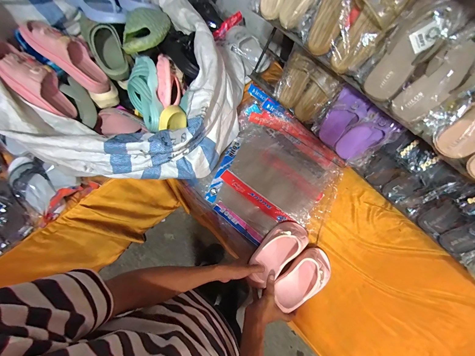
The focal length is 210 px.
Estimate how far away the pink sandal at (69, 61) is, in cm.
63.1
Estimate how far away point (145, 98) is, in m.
0.64
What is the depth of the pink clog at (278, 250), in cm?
63.8
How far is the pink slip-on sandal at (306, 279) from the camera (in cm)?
62.8
